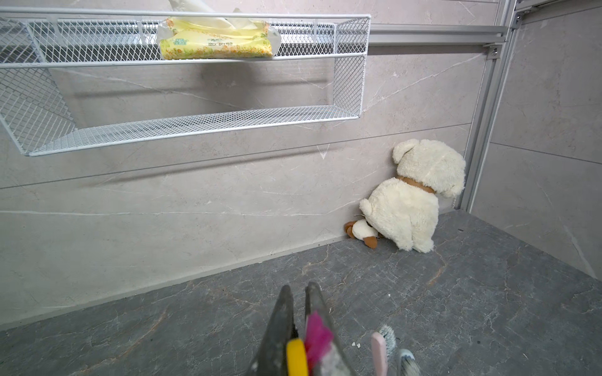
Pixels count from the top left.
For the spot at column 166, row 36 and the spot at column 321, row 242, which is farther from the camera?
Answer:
The spot at column 321, row 242.
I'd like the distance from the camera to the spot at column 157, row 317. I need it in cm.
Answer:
36.3 centimetres.
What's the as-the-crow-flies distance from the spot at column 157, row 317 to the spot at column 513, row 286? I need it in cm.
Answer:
63.3 centimetres.
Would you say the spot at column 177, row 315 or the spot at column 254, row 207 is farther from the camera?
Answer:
The spot at column 254, row 207.
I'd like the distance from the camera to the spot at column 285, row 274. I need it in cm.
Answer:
43.4 centimetres.
